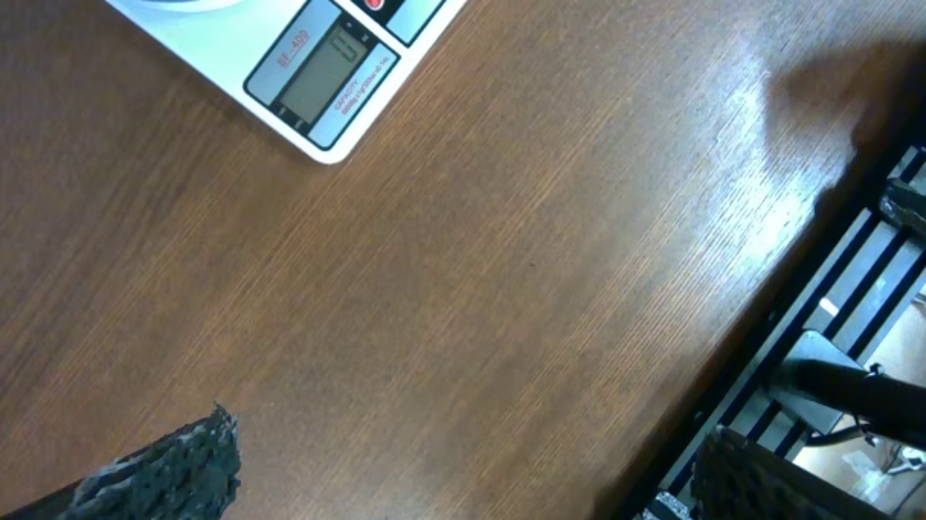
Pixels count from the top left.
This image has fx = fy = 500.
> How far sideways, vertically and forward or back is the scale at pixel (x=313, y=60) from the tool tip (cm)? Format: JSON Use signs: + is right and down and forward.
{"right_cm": -8.7, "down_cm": -5.9, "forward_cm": 21.9}
